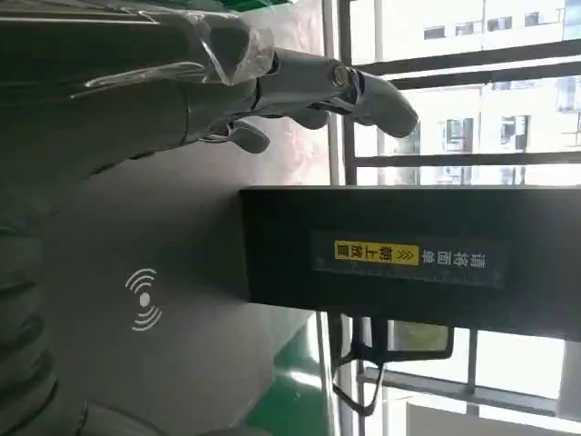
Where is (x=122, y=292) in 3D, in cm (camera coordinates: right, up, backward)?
(-13.5, -6.0, -32.4)

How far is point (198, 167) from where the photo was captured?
0.425 m

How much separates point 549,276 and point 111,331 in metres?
0.387

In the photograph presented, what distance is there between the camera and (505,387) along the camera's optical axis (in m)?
2.466

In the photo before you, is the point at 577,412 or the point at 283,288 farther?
the point at 577,412

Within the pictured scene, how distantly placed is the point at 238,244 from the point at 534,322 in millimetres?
335

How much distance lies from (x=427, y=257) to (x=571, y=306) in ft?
0.458

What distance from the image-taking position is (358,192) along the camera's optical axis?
0.424 m

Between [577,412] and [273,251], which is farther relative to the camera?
[577,412]

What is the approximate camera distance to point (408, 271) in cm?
41.0

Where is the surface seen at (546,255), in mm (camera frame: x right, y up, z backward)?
(241, -35, -345)

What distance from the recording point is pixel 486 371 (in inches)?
98.62

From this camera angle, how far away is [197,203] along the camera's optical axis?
420 mm

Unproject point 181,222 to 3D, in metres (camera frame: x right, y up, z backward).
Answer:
(-0.108, -0.005, -0.395)

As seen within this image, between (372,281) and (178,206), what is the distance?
0.221 metres

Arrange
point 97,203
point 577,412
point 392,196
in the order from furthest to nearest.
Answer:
point 577,412
point 392,196
point 97,203

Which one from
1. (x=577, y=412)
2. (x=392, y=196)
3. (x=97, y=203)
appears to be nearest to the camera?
(x=97, y=203)

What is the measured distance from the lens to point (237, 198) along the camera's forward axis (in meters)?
0.489

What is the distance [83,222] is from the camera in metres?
0.291

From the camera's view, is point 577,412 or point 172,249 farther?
point 577,412

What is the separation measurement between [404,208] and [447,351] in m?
1.511

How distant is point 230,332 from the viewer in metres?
0.474

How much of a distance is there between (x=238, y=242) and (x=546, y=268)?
0.336 m
